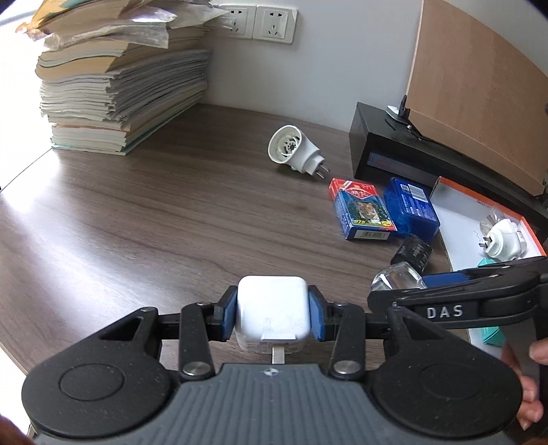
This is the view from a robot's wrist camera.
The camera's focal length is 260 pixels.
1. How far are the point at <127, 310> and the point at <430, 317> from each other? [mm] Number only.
205
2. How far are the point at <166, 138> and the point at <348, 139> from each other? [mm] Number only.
344
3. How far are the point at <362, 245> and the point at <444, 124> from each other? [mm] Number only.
267
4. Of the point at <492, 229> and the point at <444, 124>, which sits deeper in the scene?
point at <444, 124>
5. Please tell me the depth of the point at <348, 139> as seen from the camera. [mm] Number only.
474
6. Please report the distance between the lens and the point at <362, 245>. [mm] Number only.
259
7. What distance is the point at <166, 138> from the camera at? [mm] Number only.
377
